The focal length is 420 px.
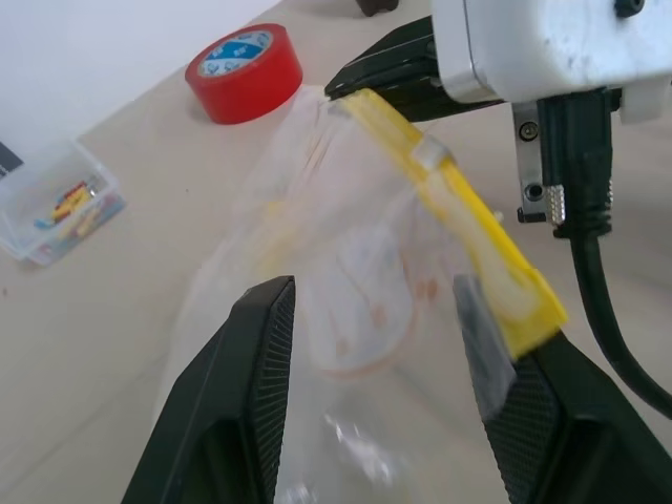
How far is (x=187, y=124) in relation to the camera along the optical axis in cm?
43.8

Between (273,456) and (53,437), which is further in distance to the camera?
(53,437)

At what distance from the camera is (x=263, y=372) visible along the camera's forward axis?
0.215 ft

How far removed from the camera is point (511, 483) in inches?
2.80

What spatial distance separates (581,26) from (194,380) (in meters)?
0.097

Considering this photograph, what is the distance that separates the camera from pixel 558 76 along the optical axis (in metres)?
0.083

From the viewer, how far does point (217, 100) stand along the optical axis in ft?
1.293

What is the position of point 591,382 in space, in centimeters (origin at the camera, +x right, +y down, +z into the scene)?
(3.9, 2.0, 6.3)

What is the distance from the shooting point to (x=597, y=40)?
3.20 inches

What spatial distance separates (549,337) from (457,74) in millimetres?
62

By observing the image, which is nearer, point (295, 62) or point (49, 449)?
point (49, 449)

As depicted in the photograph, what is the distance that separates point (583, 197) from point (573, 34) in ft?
0.123

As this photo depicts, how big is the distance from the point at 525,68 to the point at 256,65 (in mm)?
343

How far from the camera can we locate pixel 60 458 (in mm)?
221

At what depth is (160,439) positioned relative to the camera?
59mm

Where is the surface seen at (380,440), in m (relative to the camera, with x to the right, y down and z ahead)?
(0.019, 0.079, 0.175)

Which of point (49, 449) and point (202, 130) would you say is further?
point (202, 130)

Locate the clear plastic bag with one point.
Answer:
(303, 200)
